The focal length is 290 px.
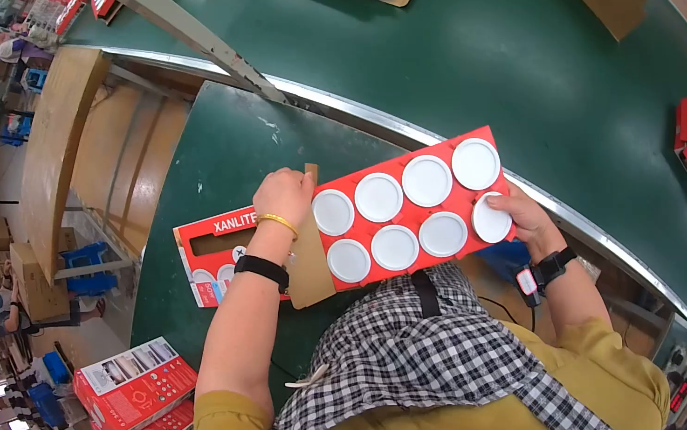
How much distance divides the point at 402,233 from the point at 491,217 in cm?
13.8

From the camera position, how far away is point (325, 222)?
45.4 cm

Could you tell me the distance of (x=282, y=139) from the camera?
559 millimetres

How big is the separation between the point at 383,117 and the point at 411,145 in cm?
8.1

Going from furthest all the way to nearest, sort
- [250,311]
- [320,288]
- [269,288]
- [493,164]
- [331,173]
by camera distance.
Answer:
[331,173] > [320,288] > [493,164] > [269,288] > [250,311]

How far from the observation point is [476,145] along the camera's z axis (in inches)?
14.63

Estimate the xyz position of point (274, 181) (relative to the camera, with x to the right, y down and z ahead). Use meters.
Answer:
(-0.096, -0.046, 0.391)

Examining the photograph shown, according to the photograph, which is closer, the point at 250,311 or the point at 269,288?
the point at 250,311

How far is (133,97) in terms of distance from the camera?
1493 mm

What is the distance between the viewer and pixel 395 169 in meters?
0.414

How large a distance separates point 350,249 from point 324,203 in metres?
0.082

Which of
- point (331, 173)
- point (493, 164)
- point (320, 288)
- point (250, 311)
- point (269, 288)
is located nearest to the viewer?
point (250, 311)

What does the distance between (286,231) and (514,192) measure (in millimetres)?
345

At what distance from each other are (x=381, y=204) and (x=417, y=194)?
57 millimetres

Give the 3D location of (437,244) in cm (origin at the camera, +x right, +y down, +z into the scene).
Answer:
(14.1, 4.5, 41.1)

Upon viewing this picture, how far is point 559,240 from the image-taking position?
0.339 meters

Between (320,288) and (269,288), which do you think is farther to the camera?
(320,288)

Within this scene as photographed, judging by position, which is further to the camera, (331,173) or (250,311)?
(331,173)

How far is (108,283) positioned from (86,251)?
321 millimetres

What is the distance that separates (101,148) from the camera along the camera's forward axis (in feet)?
5.561

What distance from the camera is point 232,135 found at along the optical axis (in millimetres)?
590

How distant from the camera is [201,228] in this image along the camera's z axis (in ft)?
1.654

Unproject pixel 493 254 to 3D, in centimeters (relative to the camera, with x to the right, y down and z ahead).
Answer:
(55.6, 14.8, 94.6)
